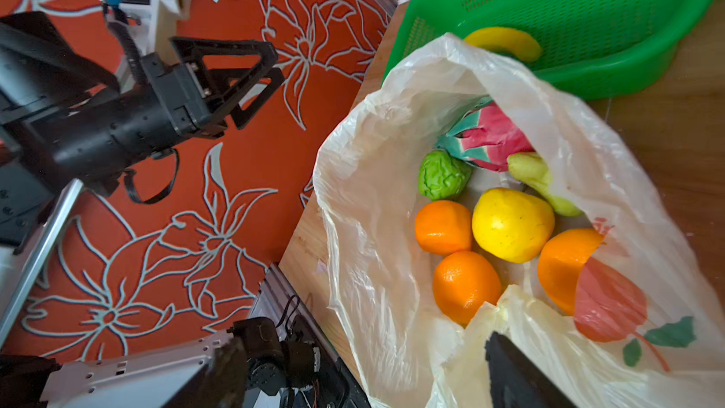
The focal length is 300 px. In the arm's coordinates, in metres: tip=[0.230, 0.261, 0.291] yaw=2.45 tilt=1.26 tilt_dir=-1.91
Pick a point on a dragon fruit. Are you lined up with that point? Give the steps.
Dragon fruit: at (490, 137)
Going straight down, the gripper lands at: (599, 387)
Error right in the image ~ 0.000 m
Error up in the image ~ 0.216 m
Image right, in the arm's axes = (cos(yaw), sin(yaw)) = (cos(2.45), sin(2.45)) = (-0.770, 0.638)
Image up, in the arm's axes = (-sin(yaw), cos(yaw)) = (-0.638, -0.770)
Move = error right * image right + error up * image up = 0.000 * (-0.770, 0.638) + 0.216 * (-0.638, -0.770) = (-0.138, -0.166) m
Target = tip + move = (0.230, 0.261) + (-0.138, -0.166) = (0.092, 0.095) m
Distance to move = sqrt((-0.138)**2 + (-0.166)**2) = 0.216 m
Lined up (within 0.02 m)? 0.216 >= 0.02, so no
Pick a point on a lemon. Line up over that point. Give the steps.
Lemon: at (513, 223)
Going straight down, the gripper lands at: (599, 387)
Error right in the image ~ -0.008 m
Error up in the image ~ 0.122 m
Image right, in the arm's axes = (cos(yaw), sin(yaw)) = (cos(2.45), sin(2.45)) = (-0.770, 0.638)
Image up, in the arm's axes = (-sin(yaw), cos(yaw)) = (-0.638, -0.770)
Move = error right * image right + error up * image up = -0.008 * (-0.770, 0.638) + 0.122 * (-0.638, -0.770) = (-0.072, -0.099) m
Target = tip + move = (0.230, 0.261) + (-0.072, -0.099) = (0.158, 0.162) m
Distance to move = sqrt((-0.072)**2 + (-0.099)**2) = 0.122 m
Lined up to begin with (within 0.02 m)? 0.122 >= 0.02, so no
